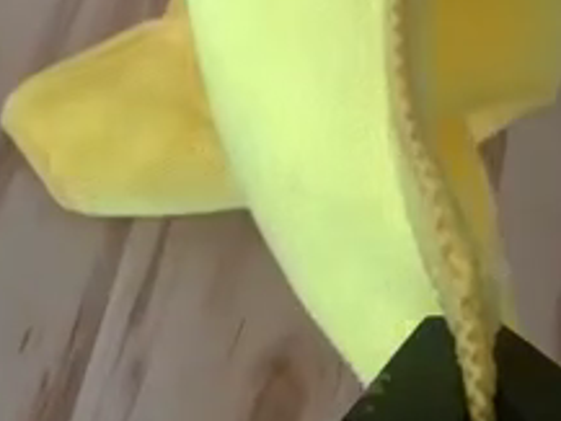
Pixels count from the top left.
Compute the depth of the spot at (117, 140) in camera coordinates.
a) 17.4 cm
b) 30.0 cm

b

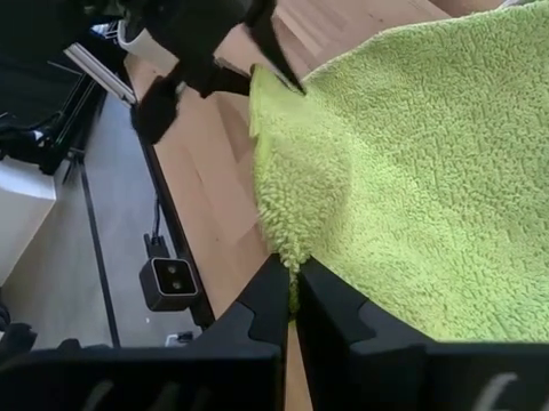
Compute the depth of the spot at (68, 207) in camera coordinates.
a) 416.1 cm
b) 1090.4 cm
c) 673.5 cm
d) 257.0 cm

d

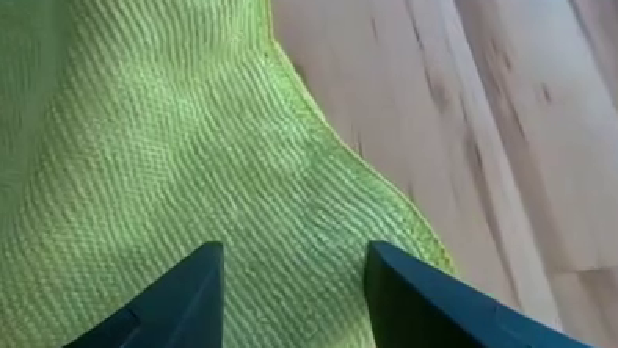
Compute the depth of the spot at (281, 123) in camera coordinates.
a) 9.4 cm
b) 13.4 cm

b

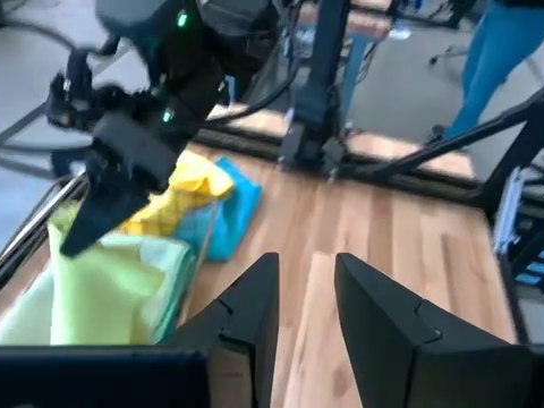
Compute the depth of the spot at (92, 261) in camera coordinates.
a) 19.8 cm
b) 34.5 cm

b

